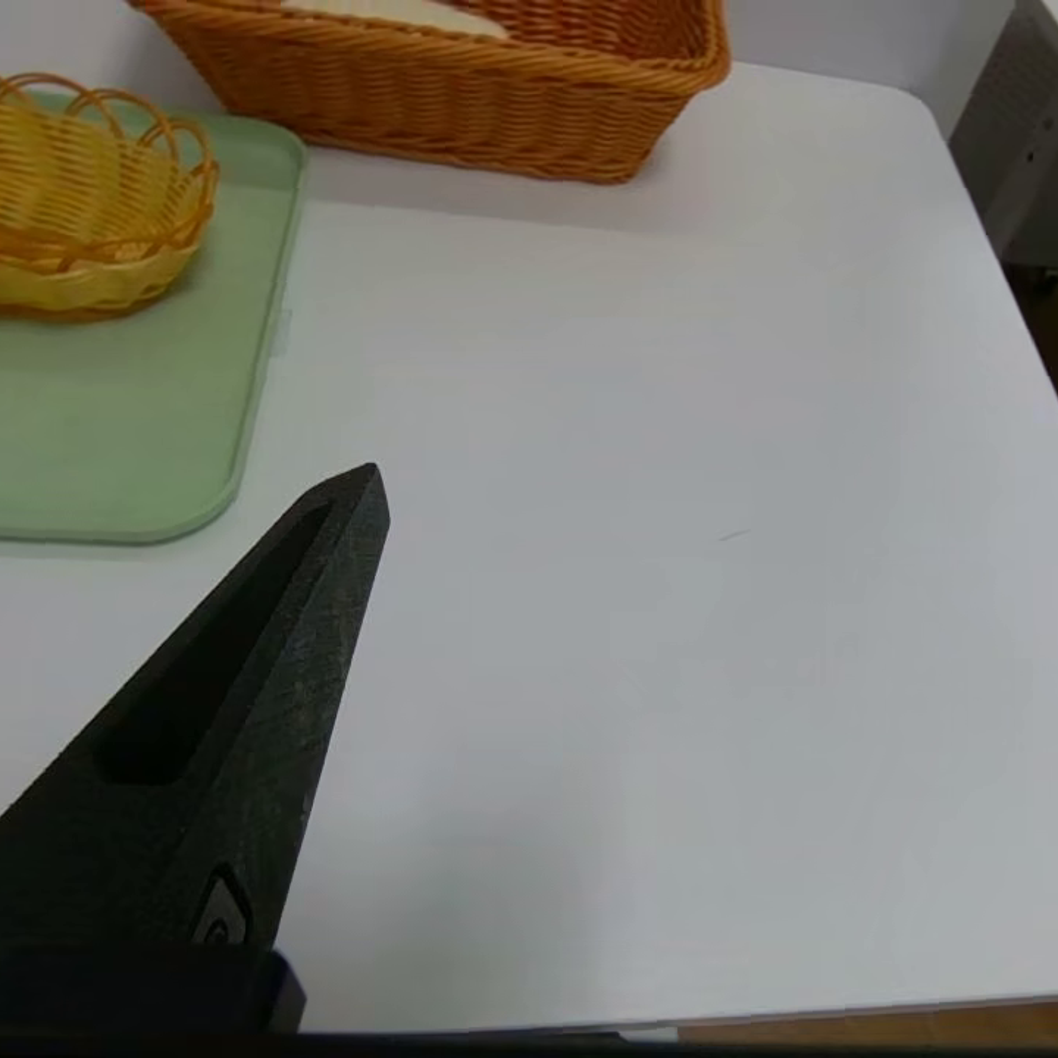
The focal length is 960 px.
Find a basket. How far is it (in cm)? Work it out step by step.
Pixel: (548, 105)
Edge pixels: (215, 91), (698, 91)
Size in the image = 698 − 215 = 483 px
Real size ≈ 24.3 cm
Depth = focal length × real size ÷ size in the image = 960 × 24.3 ÷ 483 = 48.3 cm
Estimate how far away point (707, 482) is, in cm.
43.1
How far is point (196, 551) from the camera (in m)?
0.360
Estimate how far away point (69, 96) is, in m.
0.492
